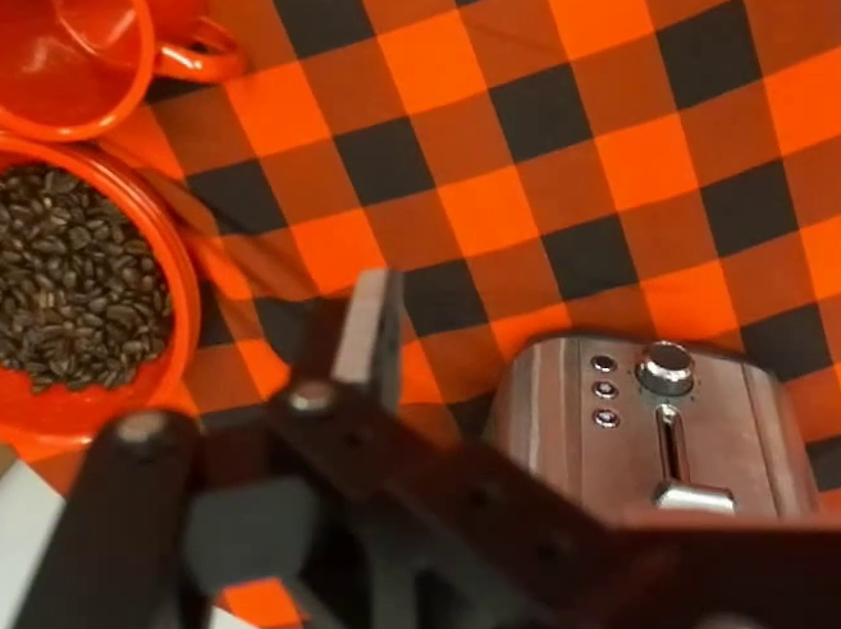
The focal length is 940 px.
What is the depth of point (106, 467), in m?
0.102
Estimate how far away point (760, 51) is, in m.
0.422
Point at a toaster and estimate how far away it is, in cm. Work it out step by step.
Position in the image: (644, 422)
Edge pixels: (490, 419), (803, 447)
Size in the image = sqrt((803 - 490)^2 + (447 - 419)^2) = 314 px
Actual size ≈ 14.5 cm
Depth = focal length * actual size / size in the image = 940 * 14.5 / 314 = 43.4 cm
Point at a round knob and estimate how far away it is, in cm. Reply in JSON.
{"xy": [666, 361], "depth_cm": 43.8}
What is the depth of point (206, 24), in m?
0.429
